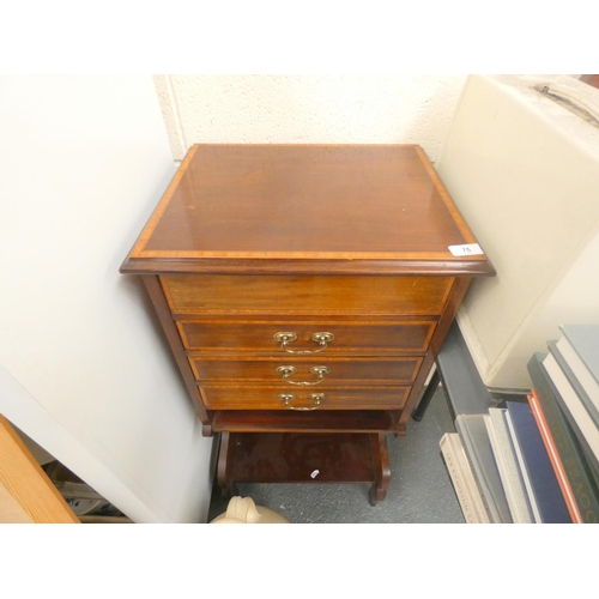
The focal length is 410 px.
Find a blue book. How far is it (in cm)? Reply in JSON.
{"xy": [536, 466], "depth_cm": 57.4}
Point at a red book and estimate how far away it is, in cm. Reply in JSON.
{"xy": [555, 458], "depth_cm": 53.9}
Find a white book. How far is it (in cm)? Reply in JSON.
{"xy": [508, 466], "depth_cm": 60.4}
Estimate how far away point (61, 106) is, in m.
0.579
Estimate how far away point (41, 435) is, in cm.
56.8
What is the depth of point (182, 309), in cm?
73.2
